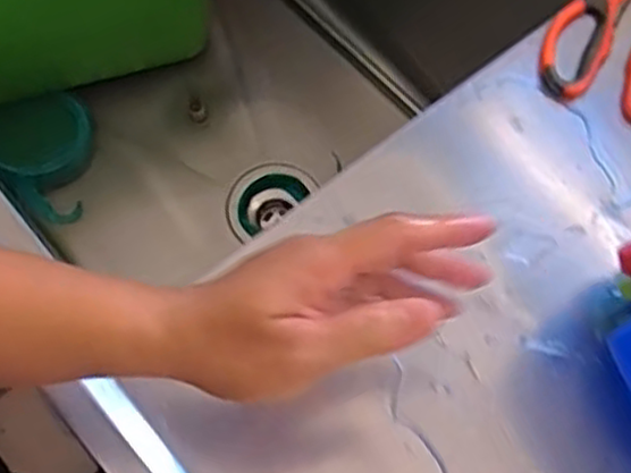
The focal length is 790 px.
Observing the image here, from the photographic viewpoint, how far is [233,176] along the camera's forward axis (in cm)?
98.7

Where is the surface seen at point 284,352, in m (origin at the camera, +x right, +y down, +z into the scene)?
(-0.013, 0.048, 0.322)

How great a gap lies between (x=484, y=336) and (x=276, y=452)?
0.697ft

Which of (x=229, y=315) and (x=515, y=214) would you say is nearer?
(x=229, y=315)

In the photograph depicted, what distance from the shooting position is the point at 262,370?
326 millimetres

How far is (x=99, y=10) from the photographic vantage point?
839 mm

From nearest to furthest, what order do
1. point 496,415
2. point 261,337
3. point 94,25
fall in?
1. point 261,337
2. point 496,415
3. point 94,25

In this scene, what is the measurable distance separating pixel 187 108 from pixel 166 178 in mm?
88

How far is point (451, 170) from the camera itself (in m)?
0.533

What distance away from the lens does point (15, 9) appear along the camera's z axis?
809mm

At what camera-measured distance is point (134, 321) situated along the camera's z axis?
1.102ft

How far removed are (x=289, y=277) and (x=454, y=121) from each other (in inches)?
10.17

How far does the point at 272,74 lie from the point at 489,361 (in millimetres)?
723

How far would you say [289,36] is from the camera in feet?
3.658

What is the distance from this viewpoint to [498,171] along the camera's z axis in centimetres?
53.8

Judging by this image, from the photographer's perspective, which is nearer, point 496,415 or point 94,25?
point 496,415

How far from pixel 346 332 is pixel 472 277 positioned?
3.54 inches

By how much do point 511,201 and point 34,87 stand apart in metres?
0.599

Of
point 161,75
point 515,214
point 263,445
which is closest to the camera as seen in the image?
point 515,214

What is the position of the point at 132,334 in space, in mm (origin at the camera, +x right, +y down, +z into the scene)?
(-78, 42, 338)

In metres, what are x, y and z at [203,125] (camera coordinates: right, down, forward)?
(-0.134, -0.131, 0.985)

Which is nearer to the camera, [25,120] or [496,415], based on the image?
[496,415]

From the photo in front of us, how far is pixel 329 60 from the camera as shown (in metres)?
1.121
